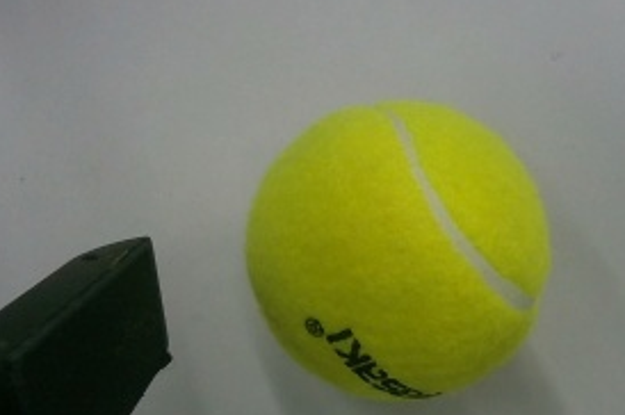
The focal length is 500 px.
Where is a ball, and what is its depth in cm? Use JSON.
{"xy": [400, 247], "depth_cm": 8.3}
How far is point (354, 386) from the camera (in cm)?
9.8
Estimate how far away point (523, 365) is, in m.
0.138
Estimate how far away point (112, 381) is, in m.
0.076
